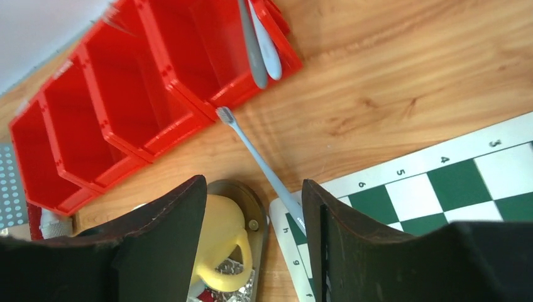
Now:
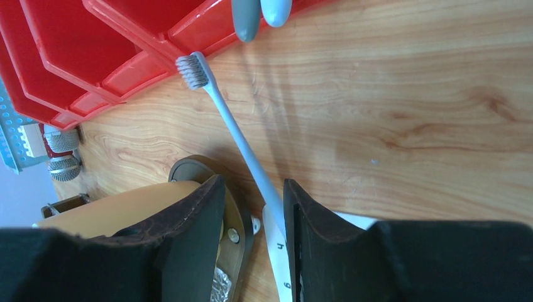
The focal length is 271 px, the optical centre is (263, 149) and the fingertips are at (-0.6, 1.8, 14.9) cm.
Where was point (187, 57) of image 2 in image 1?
[222, 108]
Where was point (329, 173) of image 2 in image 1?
[308, 162]
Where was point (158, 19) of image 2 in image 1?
[202, 93]
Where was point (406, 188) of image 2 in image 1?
[348, 153]
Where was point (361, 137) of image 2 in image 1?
[319, 136]
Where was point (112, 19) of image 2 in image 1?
[181, 90]
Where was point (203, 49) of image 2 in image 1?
[228, 105]
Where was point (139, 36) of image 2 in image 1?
[192, 101]
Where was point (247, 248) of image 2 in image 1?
[265, 235]
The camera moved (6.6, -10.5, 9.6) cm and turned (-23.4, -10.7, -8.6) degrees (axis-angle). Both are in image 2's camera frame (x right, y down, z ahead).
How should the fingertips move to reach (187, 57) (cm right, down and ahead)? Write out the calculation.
Same point in image 1: (222, 108)
Lens distortion: small
Corrected for the turn = (222, 108) rotated by (23.4, 10.7, 8.6) degrees = (288, -22)
Shift in x = 288 − 187 = 101 px
Pixels from centre = 288 − 263 = 25 px
Depth = (focal length × move right − pixels from centre × move ahead) / shift = (271 × 6.6 − 25 × 9.6) / 101 = (1788.6 − 240) / 101 = 1548.6 / 101 = 15.3 cm
Right of the camera = (x − centre x) × depth / focal length = (187 − 263) × 15.3 / 271 = -4.3 cm
Down from the camera = (y − centre y) × depth / focal length = (57 − 149) × 15.3 / 271 = -5.2 cm
Offset = (right, down, depth) − fingertips = (-4.3, -5.2, 15.3) − (-0.6, 1.8, 14.9) = (-3.7, -7.0, 0.4) cm
Would the fingertips close on that exact spot? no
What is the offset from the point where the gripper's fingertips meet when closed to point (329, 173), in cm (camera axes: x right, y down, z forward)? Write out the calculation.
Same point in image 1: (308, 162)
Lens distortion: small
Corrected for the turn = (308, 162) rotated by (23.4, 10.7, 8.6) degrees = (374, 56)
Shift in y = 56 − 173 = -117 px
Pixels from centre = 56 − 149 = -93 px
Depth = (focal length × move down − pixels from centre × move ahead) / shift = (271 × (-10.5) − (-93) × 9.6) / (-117) = (-2845.5 − (-892.8)) / (-117) = -1952.7 / (-117) = 16.7 cm
Right of the camera = (x − centre x) × depth / focal length = (329 − 263) × 16.7 / 271 = 4.1 cm
Down from the camera = (y − centre y) × depth / focal length = (173 − 149) × 16.7 / 271 = 1.5 cm
Offset = (right, down, depth) − fingertips = (4.1, 1.5, 16.7) − (-0.6, 1.8, 14.9) = (4.7, -0.3, 1.8) cm
Would the fingertips close on that exact spot? maybe
